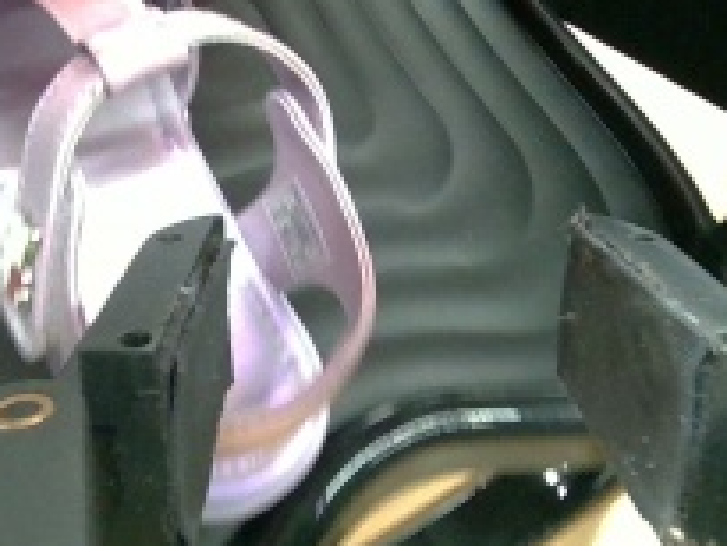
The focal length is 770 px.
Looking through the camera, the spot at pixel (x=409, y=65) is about 24.7 cm away.
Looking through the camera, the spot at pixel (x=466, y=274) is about 22.4 cm away.
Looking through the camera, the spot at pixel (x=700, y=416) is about 7.7 cm away.
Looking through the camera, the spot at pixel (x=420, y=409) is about 19.0 cm away.
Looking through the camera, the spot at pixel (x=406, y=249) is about 22.3 cm away.
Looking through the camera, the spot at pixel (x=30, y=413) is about 6.8 cm away.
